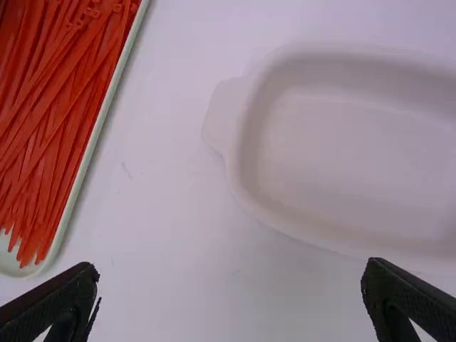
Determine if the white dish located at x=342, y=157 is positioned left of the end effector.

No

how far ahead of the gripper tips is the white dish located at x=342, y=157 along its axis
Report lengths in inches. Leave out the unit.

5.6

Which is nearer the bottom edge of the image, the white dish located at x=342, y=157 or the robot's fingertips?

The robot's fingertips

